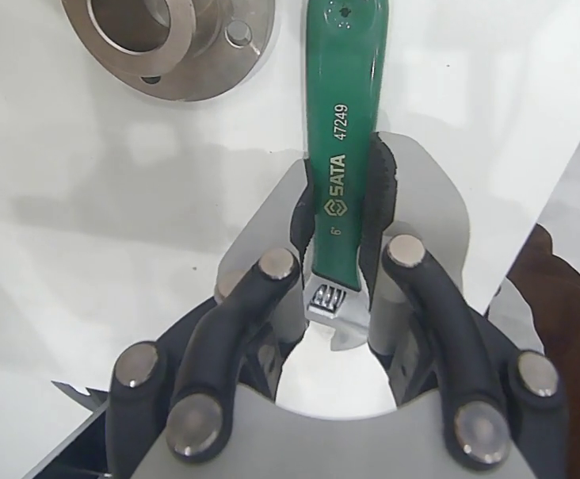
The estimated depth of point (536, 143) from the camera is 4.2 in.
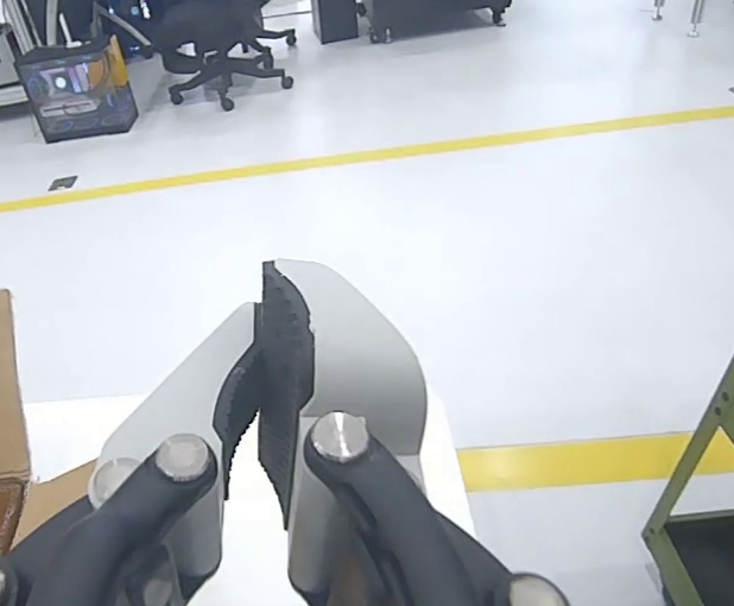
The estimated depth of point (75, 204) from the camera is 84.6 in.
